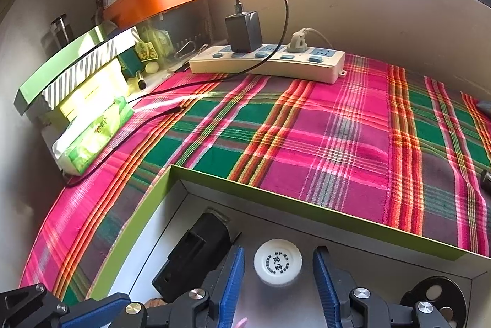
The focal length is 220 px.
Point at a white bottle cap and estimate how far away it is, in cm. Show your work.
Location: (277, 262)
Edges: (254, 258), (301, 267)
Size in the image = sqrt((301 - 254)**2 + (267 - 258)**2) = 48 px
True size ~ 2.6 cm
Distance from the camera = focal length * true size / size in the image = 220 * 2.6 / 48 = 11.9 cm
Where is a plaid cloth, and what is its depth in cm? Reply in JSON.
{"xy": [332, 136], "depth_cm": 19.0}
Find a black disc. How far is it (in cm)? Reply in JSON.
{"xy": [438, 296], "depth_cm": 8.7}
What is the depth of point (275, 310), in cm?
11.6
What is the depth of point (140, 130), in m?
0.238
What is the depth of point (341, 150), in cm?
18.1
